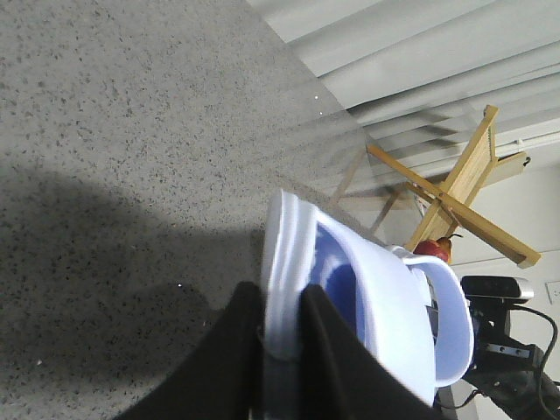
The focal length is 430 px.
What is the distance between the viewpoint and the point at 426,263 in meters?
0.241

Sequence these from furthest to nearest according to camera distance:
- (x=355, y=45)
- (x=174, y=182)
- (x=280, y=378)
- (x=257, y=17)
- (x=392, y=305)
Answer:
(x=355, y=45), (x=257, y=17), (x=174, y=182), (x=392, y=305), (x=280, y=378)

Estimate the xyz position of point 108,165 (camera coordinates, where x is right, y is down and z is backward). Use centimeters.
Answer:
(-10.7, -1.7, -27.1)

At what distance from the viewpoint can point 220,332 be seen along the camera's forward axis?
86 mm

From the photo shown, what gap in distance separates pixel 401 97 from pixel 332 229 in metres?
0.813

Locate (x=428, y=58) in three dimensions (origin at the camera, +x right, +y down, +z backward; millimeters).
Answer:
(257, -234, -755)

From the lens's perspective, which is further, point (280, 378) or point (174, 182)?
point (174, 182)

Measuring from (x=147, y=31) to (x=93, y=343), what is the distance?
0.756 ft

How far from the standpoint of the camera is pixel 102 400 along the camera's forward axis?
23.1cm

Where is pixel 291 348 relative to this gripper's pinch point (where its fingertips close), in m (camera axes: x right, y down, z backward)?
(0.003, 0.002, 0.018)

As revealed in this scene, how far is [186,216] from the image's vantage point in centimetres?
33.2

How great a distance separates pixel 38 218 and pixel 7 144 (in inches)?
1.53

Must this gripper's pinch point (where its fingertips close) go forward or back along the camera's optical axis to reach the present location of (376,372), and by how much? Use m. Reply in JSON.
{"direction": "back", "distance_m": 0.041}

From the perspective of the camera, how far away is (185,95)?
14.42 inches

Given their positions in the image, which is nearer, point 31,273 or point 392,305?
point 392,305

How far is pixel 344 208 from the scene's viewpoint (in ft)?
2.405

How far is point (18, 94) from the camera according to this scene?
22.6cm

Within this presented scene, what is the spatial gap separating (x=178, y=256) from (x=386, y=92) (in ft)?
2.136

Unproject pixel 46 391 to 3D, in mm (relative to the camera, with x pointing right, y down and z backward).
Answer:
(-110, 94, -205)

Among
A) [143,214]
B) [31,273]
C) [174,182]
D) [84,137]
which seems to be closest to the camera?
[31,273]

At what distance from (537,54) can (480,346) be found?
630mm

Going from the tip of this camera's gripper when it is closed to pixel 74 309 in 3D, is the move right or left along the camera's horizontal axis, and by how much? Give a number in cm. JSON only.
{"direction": "left", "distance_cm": 10.7}

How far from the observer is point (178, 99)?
14.01 inches

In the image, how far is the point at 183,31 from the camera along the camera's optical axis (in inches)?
15.18

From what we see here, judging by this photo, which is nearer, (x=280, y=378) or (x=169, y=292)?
(x=280, y=378)

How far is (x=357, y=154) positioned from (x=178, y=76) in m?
0.599

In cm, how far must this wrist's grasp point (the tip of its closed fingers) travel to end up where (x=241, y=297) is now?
2.0
